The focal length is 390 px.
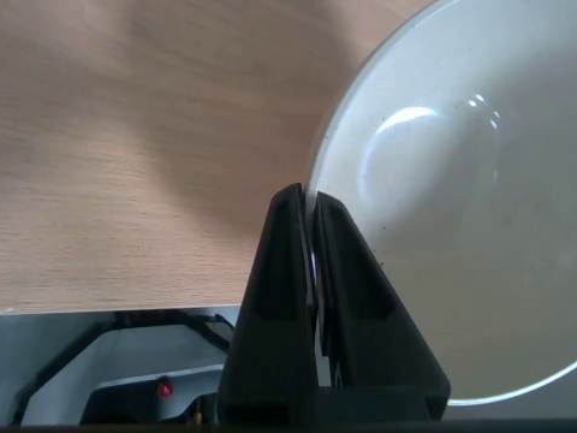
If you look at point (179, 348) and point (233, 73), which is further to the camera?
point (179, 348)

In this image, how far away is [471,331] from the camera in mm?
158

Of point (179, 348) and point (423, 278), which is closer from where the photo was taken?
point (423, 278)

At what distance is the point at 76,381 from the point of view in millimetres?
675

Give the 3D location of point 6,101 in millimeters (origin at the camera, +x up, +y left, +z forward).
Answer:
(37, 90, 121)

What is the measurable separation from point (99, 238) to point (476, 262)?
0.153 m

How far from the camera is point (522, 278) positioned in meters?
0.164

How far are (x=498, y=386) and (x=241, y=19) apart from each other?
0.597 feet

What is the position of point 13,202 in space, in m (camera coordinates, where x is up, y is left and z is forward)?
(0.004, 0.087, 0.120)

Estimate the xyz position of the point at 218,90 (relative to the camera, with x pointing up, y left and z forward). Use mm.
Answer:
(53, 30, 165)

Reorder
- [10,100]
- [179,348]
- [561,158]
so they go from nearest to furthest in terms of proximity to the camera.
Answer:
1. [10,100]
2. [561,158]
3. [179,348]

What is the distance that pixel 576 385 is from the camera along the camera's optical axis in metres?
0.481

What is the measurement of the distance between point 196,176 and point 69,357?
31.62 inches

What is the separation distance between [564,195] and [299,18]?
0.144 metres

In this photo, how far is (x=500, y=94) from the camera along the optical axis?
15.5 cm

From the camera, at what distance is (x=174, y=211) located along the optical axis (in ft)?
0.499

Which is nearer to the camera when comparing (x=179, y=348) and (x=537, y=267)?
(x=537, y=267)

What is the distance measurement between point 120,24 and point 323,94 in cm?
9.9

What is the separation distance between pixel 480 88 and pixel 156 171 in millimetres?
130

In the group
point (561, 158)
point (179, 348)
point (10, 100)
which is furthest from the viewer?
point (179, 348)

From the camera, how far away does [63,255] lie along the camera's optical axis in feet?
0.420

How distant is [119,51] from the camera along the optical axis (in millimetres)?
142

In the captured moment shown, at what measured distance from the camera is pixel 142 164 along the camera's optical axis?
0.477ft
